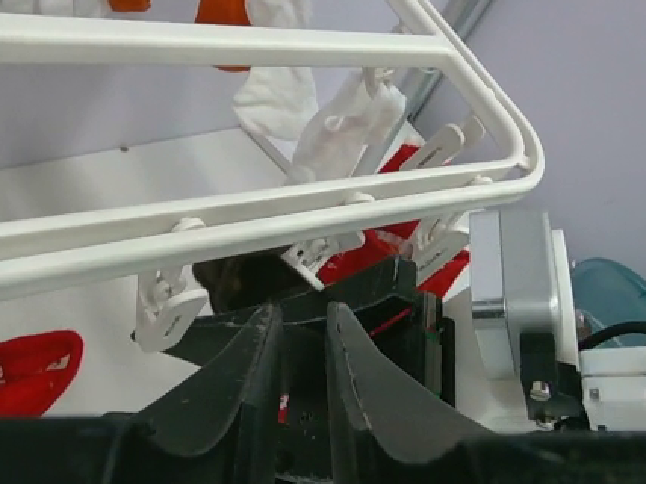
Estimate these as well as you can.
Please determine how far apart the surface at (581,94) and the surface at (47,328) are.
29.0 in.
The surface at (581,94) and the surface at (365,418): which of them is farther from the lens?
The surface at (581,94).
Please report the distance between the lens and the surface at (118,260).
6.5 in.
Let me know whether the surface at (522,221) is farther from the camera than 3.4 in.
Yep.
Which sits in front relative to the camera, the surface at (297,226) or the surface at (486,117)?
The surface at (297,226).
